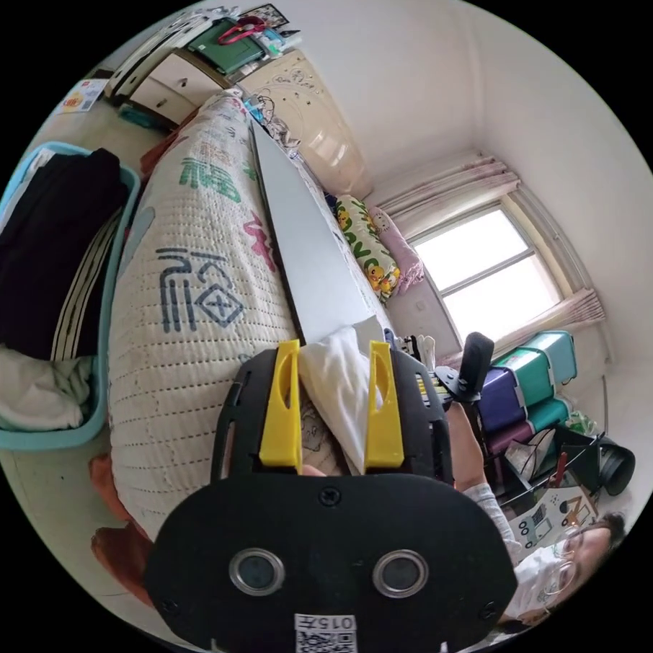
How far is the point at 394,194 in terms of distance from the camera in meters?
2.620

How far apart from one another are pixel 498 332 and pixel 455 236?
155.9 cm

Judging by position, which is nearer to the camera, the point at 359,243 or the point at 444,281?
the point at 359,243

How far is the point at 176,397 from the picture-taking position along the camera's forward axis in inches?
4.38

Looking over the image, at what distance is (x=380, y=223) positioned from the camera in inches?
85.75

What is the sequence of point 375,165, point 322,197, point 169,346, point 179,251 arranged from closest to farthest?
point 169,346
point 179,251
point 322,197
point 375,165

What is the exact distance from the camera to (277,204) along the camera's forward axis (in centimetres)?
41.4

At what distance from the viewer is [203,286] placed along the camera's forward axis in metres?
0.168

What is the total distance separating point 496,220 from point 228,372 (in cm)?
393.4

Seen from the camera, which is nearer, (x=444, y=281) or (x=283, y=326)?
(x=283, y=326)

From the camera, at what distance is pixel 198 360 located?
5.33 inches

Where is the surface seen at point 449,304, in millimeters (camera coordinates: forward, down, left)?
(2476, -322, -1686)

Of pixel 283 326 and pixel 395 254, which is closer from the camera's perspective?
pixel 283 326

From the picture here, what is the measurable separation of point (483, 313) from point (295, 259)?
9.406 ft

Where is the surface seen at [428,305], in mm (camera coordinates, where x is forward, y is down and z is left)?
(2381, -284, -1296)

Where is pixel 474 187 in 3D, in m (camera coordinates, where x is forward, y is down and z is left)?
(2.091, -2.112, -2.152)

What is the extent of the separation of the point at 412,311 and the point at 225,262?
2566 millimetres

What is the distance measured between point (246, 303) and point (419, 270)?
2302 mm

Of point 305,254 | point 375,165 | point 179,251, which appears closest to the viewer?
point 179,251

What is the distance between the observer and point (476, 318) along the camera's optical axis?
2.262 m

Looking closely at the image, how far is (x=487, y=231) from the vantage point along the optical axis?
91.99 inches

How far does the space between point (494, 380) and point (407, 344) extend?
124.1cm

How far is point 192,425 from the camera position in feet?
0.357
